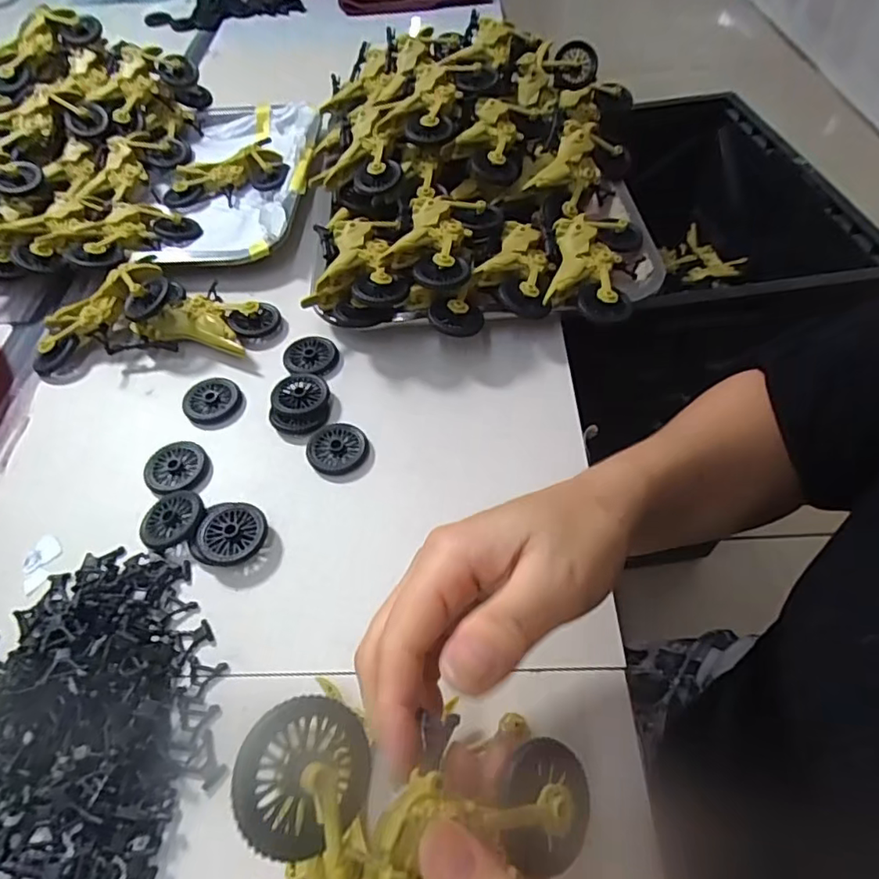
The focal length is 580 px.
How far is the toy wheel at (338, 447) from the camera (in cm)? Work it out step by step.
Opposite edges: (305, 450), (370, 450)
Physical size ≈ 4.1 cm
Size in pixels = 370 - 305 = 65 px
Depth = focal length · physical size / size in pixels = 580 · 4.1 / 65 = 36.6 cm
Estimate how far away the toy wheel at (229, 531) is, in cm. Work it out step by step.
Opposite edges: (193, 535), (268, 534)
Physical size ≈ 4.2 cm
Size in pixels = √((268 - 193)² + (535 - 534)²) = 75 px
Depth = focal length · physical size / size in pixels = 580 · 4.2 / 75 = 32.5 cm
